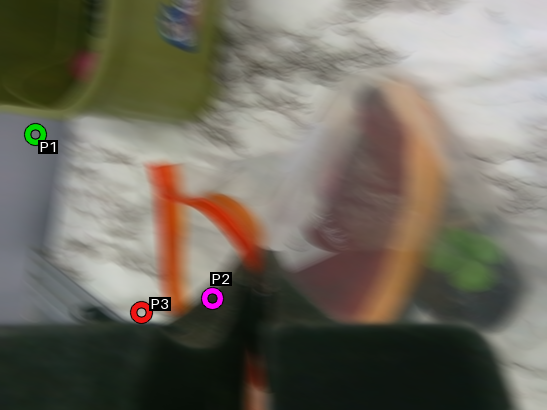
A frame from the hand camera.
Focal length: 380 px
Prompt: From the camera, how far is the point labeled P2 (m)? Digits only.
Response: 0.093

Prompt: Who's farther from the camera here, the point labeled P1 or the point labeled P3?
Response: point labeled P1

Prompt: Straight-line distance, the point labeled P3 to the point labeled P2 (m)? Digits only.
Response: 0.497

